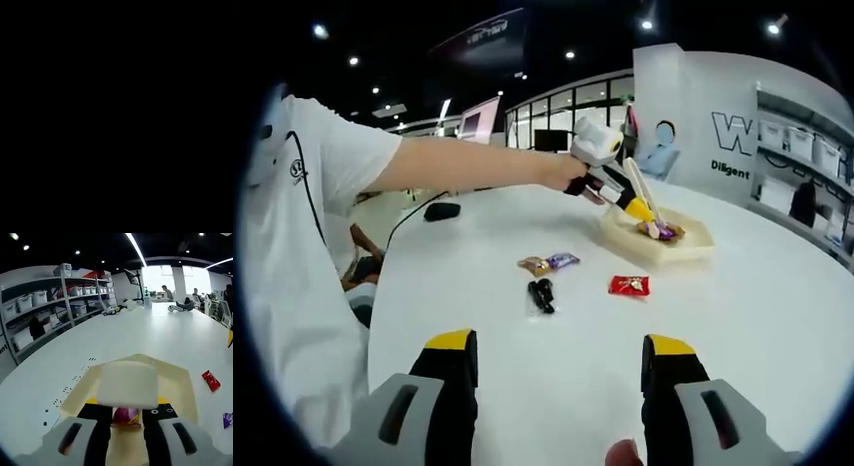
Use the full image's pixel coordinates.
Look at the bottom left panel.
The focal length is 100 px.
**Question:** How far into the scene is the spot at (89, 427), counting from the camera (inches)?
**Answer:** 2.1 in.

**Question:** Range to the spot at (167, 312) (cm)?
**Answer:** 71.0 cm.

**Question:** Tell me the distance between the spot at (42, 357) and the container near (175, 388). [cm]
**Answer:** 58.1 cm.

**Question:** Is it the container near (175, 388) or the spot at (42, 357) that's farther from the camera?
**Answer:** The spot at (42, 357).

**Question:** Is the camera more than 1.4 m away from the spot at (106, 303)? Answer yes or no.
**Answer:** Yes.

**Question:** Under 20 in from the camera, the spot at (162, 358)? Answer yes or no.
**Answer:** Yes.

